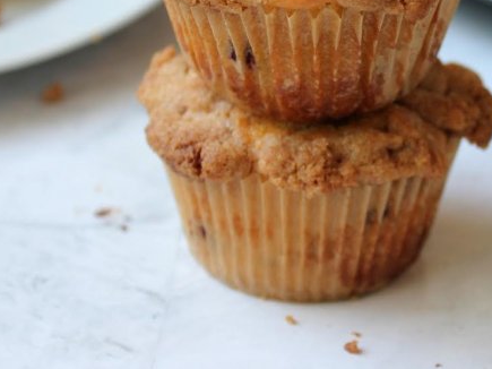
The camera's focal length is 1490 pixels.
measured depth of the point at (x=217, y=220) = 349 mm.
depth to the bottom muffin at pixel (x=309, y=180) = 328 mm.
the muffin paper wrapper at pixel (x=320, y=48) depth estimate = 320 mm.
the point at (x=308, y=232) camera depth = 344 mm.
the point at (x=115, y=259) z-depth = 365 mm.
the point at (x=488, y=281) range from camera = 362 mm.
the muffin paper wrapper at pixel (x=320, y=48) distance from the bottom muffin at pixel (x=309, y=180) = 30 mm.
